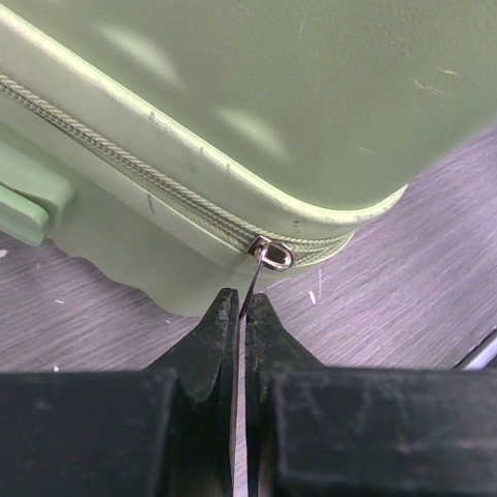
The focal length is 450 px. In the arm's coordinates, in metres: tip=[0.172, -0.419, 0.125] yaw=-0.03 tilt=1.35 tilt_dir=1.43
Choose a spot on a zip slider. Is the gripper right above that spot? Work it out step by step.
Zip slider: pixel (273, 254)
Going straight down, the gripper lands at: (239, 304)
Gap right in the image ≈ -0.003 m
Gap up in the image ≈ 0.007 m
Image right, in the arm's axes = (cos(yaw), sin(yaw)) = (cos(-0.03), sin(-0.03)) = (1.000, -0.030)
Image up, in the arm's axes = (-sin(yaw), cos(yaw)) = (0.030, 1.000)
Move = gap right × image right + gap up × image up = -0.003 × (1.000, -0.030) + 0.007 × (0.030, 1.000) = (-0.003, 0.007) m
Goal = tip + move = (0.172, -0.419) + (-0.003, 0.007) = (0.169, -0.412) m
Length of the move = √((-0.003)² + 0.007²) = 0.008 m
Lined up (within 0.02 m)? 0.008 < 0.02, so yes
